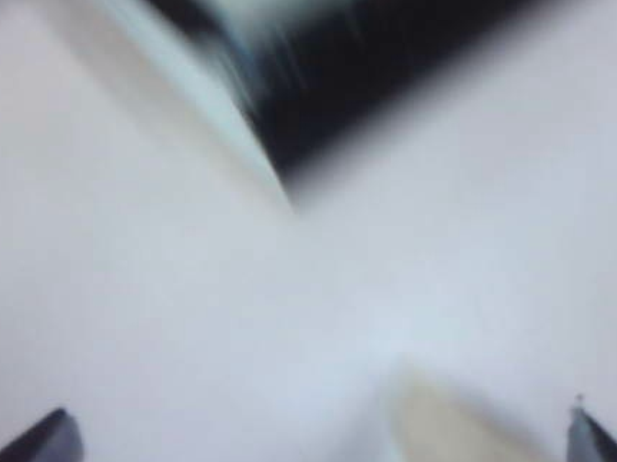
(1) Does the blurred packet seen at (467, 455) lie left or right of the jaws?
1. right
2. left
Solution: 1
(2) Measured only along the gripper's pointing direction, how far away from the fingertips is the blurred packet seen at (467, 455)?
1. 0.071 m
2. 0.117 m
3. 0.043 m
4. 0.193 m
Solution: 1
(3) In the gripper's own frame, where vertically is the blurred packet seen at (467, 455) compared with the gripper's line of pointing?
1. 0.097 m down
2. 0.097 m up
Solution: 1
